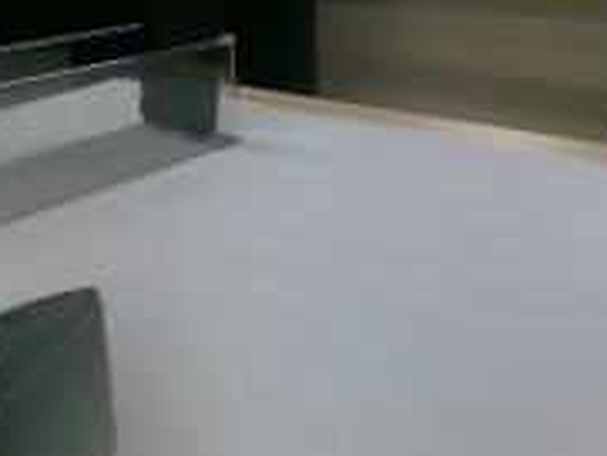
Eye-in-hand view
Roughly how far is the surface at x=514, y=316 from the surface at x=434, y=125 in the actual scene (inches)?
approx. 12.8 in
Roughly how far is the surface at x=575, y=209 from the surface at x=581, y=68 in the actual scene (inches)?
approx. 49.8 in
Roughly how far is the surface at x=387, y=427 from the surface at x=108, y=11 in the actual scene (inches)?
approx. 41.9 in
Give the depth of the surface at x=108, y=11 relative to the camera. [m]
approx. 1.173 m
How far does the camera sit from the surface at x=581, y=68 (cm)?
approx. 152.2 cm
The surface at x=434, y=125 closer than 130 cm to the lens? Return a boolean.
true
